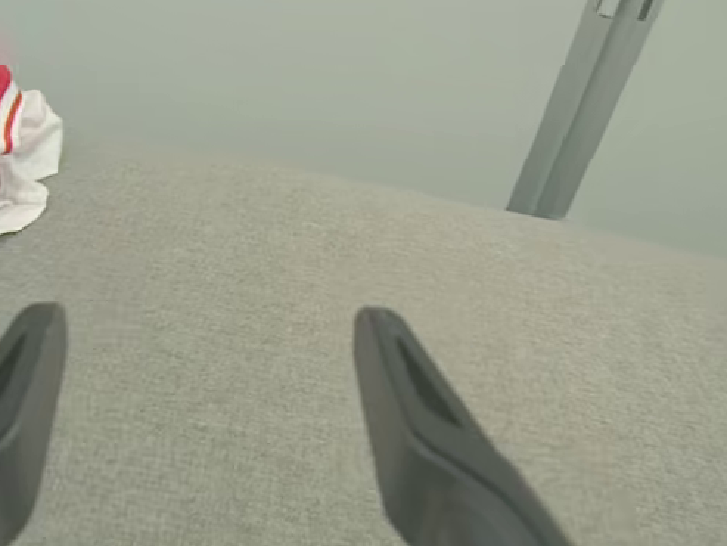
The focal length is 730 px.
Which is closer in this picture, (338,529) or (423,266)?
(338,529)

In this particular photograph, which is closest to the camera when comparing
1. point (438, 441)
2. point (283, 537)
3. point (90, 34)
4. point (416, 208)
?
point (438, 441)

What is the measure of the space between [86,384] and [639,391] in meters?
0.242

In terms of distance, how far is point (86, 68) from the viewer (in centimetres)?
77.0

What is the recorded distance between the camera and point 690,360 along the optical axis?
39.0cm

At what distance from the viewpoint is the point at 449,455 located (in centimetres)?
8.3

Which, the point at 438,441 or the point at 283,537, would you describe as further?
the point at 283,537

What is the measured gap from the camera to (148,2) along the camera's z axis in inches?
29.18

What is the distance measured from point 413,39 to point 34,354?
2.457ft

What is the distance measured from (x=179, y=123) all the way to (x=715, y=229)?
61.9cm

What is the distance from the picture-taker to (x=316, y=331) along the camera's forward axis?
327mm

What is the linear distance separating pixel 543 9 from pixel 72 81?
1.641 feet

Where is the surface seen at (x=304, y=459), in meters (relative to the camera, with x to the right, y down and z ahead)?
(-0.021, 0.067, 0.261)

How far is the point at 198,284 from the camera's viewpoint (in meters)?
0.336

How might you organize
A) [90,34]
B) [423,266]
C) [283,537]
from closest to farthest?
1. [283,537]
2. [423,266]
3. [90,34]

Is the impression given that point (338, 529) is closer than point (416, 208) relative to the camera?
Yes

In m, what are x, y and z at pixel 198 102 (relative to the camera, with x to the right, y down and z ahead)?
(-0.184, -0.194, 0.799)

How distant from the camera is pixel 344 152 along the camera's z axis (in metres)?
0.841

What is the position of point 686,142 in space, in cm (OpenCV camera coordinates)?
(33.6, -14.0, 86.8)

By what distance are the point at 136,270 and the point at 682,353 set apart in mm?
270

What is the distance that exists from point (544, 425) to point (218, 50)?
23.42 inches

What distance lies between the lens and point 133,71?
2.546 ft

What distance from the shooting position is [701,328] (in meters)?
0.428
